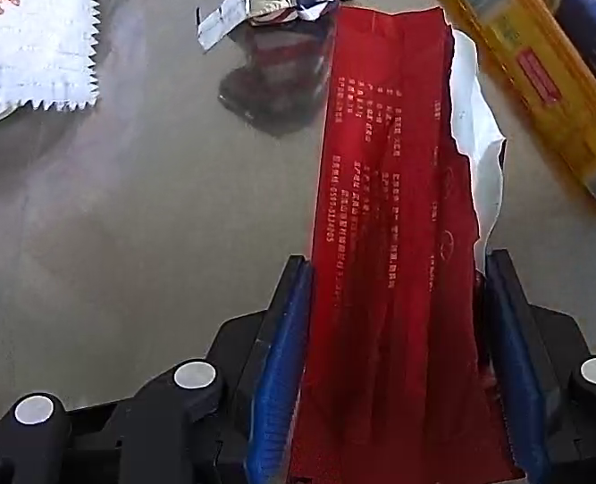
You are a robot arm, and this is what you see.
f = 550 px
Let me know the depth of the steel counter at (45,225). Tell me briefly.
19.4 centimetres from the camera.

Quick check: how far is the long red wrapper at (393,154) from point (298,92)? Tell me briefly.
Straight line: 8.9 centimetres.

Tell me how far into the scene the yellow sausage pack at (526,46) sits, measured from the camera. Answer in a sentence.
The camera is 18.1 centimetres from the yellow sausage pack at (526,46).

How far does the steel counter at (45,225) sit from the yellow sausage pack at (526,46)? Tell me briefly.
19.4 centimetres or so.

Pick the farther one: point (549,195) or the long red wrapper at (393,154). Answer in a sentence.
It's point (549,195).

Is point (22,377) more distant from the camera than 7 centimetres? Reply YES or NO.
YES

